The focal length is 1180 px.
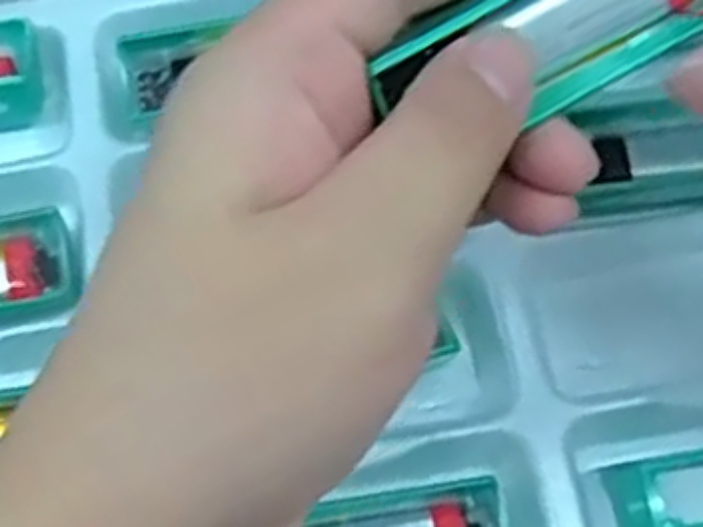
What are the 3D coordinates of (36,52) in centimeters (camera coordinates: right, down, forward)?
(-9.8, -6.6, 36.3)

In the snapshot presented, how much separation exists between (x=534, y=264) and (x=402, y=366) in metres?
0.157

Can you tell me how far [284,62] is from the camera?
0.675 ft

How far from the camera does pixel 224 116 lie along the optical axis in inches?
7.95

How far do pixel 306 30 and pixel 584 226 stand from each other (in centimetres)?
16.1

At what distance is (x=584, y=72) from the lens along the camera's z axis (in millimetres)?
238

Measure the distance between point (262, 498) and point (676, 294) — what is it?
7.75 inches

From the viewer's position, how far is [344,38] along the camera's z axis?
0.217 m

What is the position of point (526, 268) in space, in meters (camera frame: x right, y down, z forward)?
(0.050, 0.001, 0.345)

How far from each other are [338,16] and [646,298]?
0.560 ft

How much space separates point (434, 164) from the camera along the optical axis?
0.208m

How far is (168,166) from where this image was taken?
204 millimetres

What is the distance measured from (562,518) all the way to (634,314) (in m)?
0.068

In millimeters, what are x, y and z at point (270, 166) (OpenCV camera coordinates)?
(-14, -17, 202)

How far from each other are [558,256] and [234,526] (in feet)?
0.589

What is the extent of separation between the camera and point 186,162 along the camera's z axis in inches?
7.98

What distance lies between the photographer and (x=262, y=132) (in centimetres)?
20.2

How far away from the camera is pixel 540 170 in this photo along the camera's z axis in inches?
9.34
